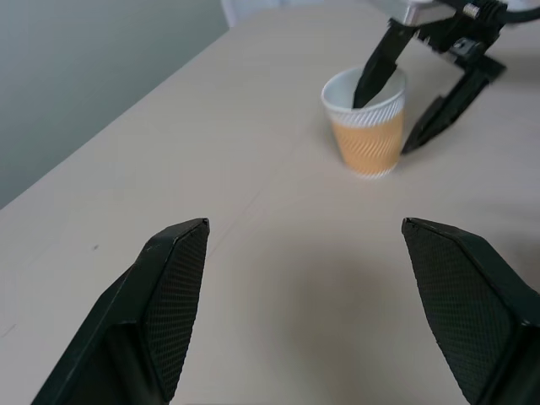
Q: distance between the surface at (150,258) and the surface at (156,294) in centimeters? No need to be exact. approx. 1 centimeter
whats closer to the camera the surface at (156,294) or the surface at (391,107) the surface at (156,294)
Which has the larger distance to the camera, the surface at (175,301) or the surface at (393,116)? the surface at (393,116)
